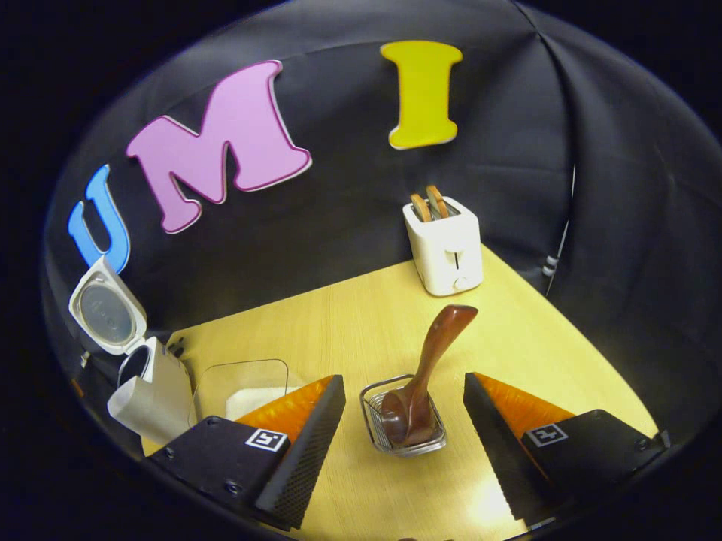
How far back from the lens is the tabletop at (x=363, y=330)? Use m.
roughly 0.468 m
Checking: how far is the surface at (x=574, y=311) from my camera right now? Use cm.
roughly 47.3 cm
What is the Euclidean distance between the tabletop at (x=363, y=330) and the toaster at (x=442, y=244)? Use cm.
roughly 24.0 cm
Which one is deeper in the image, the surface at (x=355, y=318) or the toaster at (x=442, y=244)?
the surface at (x=355, y=318)
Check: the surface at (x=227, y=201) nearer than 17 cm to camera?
no
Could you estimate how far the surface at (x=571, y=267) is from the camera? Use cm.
roughly 45.4 cm
